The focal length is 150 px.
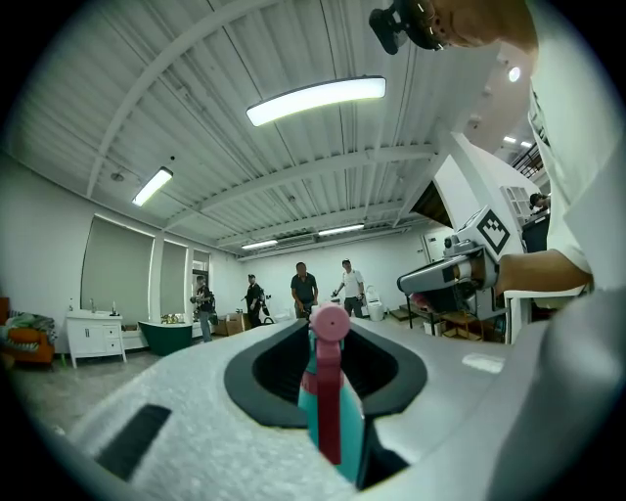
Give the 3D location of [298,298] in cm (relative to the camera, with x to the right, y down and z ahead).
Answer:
(-36.9, 106.6, 301.6)

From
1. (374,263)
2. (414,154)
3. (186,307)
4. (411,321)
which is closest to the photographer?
(414,154)

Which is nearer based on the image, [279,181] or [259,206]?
[279,181]

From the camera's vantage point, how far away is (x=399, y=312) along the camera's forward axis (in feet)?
12.285

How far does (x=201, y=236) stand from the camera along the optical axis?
3.670m

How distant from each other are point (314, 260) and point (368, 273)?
184.7 cm

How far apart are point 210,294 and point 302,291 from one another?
2.106 meters

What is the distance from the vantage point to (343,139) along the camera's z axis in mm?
1671

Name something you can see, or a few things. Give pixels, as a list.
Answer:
- bottle (335, 416)

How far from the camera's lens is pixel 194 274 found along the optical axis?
11.833 feet

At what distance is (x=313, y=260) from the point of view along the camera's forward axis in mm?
5050

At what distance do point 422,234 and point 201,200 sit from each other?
247.87 inches

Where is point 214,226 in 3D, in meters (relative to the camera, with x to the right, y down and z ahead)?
(-2.653, -0.578, 3.399)

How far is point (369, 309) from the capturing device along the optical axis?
3927mm

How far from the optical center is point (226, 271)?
4773 mm

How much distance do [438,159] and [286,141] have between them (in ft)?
7.369

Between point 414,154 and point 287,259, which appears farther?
point 287,259

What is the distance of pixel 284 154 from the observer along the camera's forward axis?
1799mm
